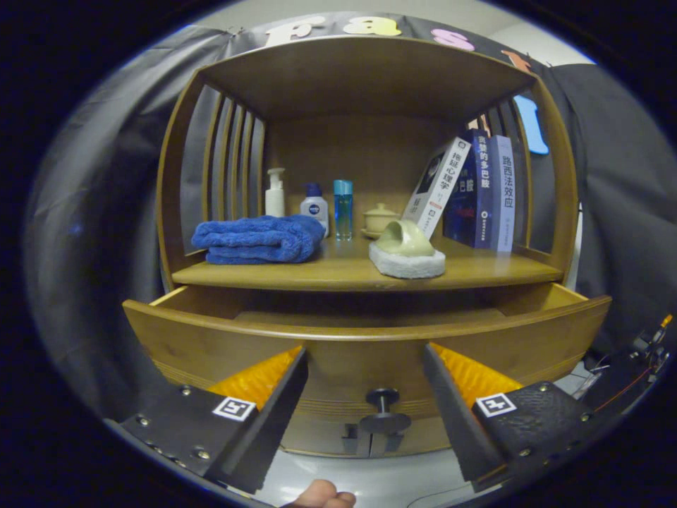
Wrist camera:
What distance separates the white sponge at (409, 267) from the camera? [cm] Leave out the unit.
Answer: 22.0
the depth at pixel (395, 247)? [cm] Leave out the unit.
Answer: 24.8
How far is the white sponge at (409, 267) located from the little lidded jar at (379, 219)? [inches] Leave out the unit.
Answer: 9.7
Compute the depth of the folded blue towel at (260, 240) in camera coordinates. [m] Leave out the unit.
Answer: 0.274
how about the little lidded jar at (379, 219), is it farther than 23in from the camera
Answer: No
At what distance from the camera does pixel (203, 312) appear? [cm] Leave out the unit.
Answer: 28.0
